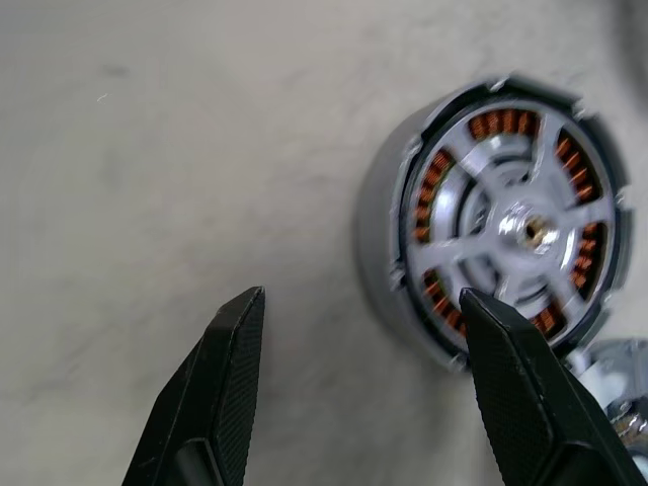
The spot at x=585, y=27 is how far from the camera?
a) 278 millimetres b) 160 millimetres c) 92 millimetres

b)

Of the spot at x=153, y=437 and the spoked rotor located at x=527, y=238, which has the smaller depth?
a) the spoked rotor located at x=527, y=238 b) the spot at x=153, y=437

b)

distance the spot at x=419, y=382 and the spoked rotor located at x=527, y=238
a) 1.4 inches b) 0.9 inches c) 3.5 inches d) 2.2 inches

d)

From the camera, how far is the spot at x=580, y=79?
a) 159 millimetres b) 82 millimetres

a)

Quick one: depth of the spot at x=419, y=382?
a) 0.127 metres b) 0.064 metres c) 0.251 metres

a)

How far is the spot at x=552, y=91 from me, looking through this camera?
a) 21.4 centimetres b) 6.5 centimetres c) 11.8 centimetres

c)

